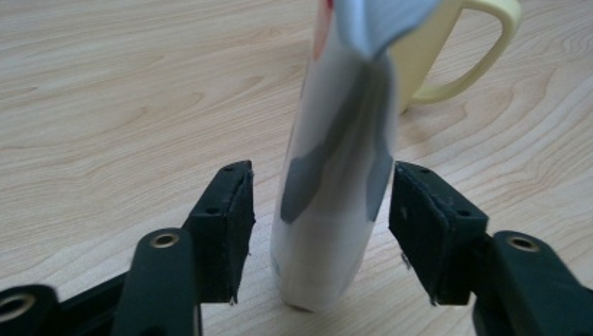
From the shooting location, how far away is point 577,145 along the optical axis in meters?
0.225

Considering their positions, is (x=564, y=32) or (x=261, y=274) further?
(x=564, y=32)

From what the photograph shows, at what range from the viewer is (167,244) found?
67 mm

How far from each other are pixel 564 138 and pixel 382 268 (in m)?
0.178

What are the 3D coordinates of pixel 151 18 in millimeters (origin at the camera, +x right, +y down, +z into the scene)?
(-145, -149, 309)

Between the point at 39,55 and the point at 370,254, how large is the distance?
315 millimetres

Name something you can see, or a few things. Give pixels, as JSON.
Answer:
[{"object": "slim white packet", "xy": [331, 174]}]

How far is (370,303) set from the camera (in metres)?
0.157

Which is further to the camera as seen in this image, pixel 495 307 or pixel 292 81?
pixel 292 81

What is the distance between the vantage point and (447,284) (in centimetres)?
7.5

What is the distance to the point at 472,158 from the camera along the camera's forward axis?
21.5cm

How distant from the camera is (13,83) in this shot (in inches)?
9.61

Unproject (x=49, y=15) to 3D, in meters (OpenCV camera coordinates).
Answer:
(-0.244, -0.151, 0.305)

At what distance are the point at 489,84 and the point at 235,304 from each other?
26.0 cm

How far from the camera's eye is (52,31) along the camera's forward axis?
0.289 meters

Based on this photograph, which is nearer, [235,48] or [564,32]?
[235,48]

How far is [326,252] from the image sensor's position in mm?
95

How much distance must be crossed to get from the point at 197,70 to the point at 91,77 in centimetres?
8.5
